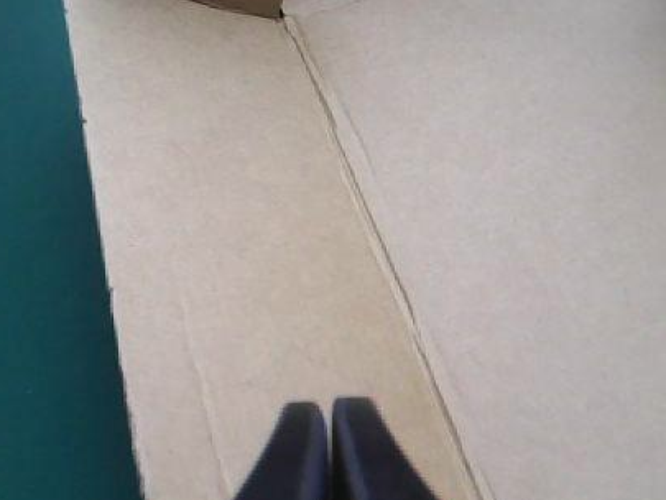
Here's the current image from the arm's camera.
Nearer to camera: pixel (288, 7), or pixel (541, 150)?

Of pixel (288, 7) and pixel (541, 150), the lower depth value goes to pixel (541, 150).

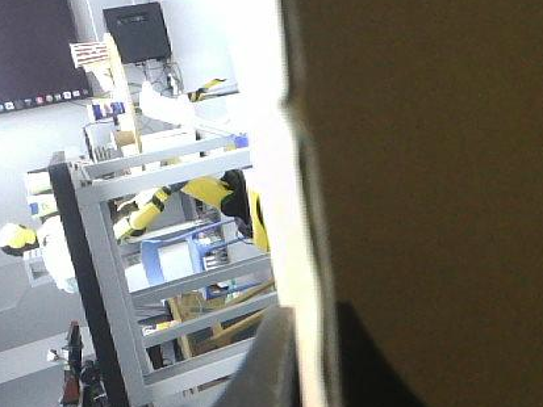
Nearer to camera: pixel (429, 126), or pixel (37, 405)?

Of pixel (429, 126) and pixel (37, 405), the lower depth value goes to pixel (429, 126).

